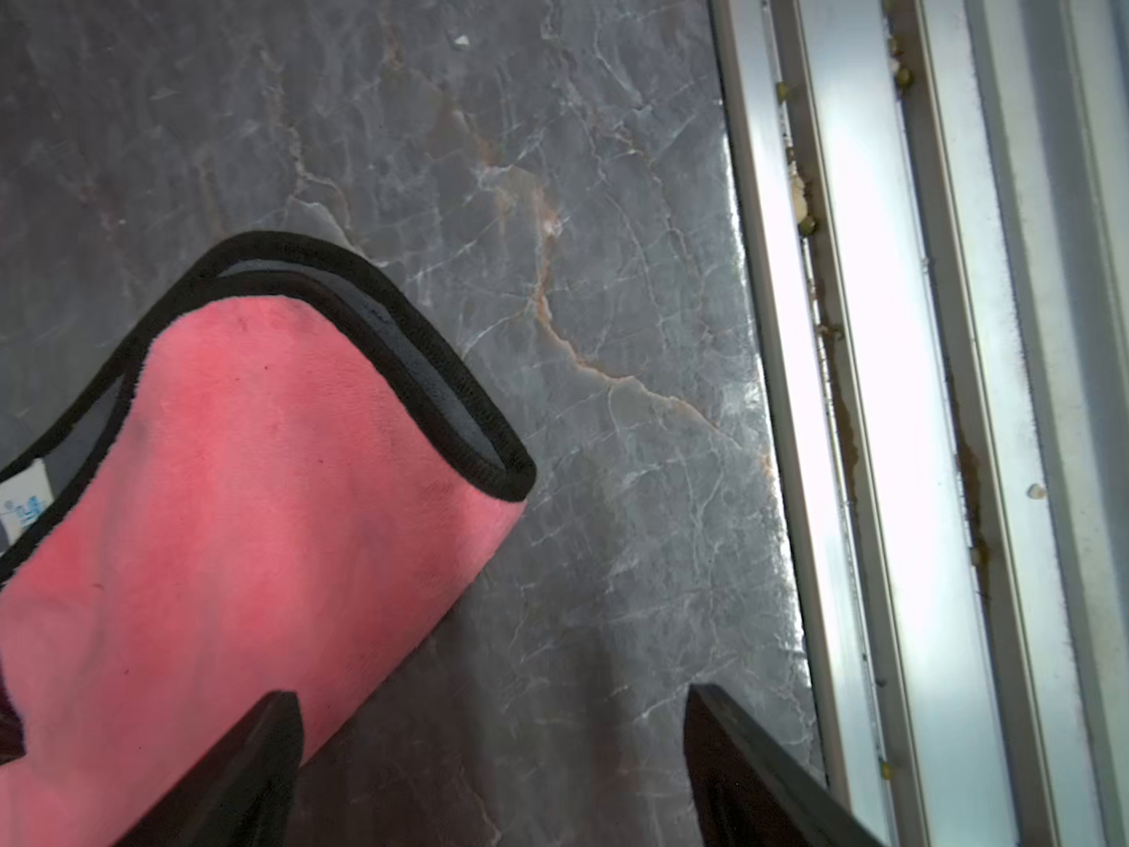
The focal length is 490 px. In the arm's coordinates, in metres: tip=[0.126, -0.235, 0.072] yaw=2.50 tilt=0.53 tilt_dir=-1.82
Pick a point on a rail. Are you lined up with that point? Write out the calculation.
Rail: at (858, 378)
Where the gripper would land: (538, 602)
Gap right in the image: about 0.092 m
Gap up in the image: about 0.065 m
Image right, in the arm's axes = (cos(yaw), sin(yaw)) = (cos(2.50), sin(2.50)) = (-0.801, 0.598)
Image up, in the arm's axes = (-sin(yaw), cos(yaw)) = (-0.598, -0.801)
Move = gap right * image right + gap up * image up = 0.092 * (-0.801, 0.598) + 0.065 * (-0.598, -0.801) = (-0.113, 0.003) m
Target = tip + move = (0.126, -0.235) + (-0.113, 0.003) = (0.013, -0.232) m
Length of the move = sqrt((-0.113)^2 + 0.003^2) = 0.113 m
Lined up (within 0.02 m)? 0.113 >= 0.02, so no
